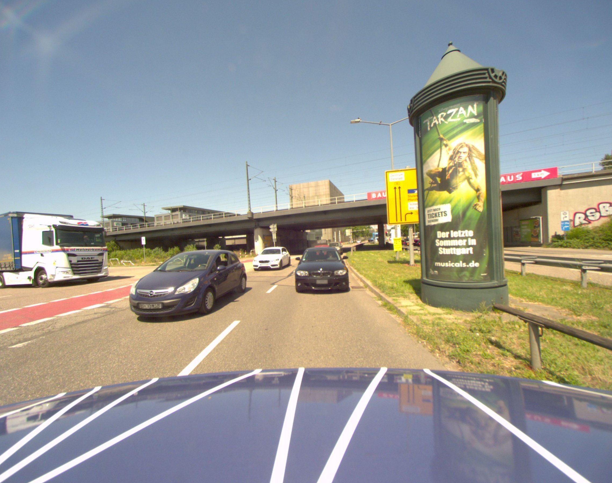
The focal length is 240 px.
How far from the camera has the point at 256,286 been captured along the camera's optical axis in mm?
9913

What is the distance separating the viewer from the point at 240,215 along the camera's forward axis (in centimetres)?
4158

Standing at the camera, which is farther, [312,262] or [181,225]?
[181,225]

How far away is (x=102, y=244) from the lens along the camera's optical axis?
1404 centimetres

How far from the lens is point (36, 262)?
12.4 m

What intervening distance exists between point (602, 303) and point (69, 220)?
21411 mm

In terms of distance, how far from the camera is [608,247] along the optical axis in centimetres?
1923

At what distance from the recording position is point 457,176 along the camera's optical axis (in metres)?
4.48

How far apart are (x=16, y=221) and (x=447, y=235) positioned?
65.6 feet

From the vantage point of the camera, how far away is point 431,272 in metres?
5.01

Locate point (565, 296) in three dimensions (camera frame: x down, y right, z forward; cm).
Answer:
(135, 632, 603)

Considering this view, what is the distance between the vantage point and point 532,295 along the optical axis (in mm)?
6132

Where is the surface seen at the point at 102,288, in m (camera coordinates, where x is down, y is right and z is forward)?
(2.31, -10.00, 11.79)

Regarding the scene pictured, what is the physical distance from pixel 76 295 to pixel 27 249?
6.00 meters

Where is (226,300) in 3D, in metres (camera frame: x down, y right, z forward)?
(1.85, -2.48, 7.50)

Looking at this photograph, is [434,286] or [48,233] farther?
[48,233]

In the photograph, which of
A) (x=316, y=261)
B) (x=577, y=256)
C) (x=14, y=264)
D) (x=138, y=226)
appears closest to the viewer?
(x=316, y=261)

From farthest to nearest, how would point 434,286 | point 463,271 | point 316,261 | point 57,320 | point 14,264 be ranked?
point 14,264 → point 316,261 → point 57,320 → point 434,286 → point 463,271

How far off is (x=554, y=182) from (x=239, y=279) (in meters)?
31.7

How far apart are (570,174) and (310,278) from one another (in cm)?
3147

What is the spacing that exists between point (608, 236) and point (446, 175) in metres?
26.4

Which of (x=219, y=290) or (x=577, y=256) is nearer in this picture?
(x=219, y=290)

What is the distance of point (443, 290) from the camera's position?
15.5 ft
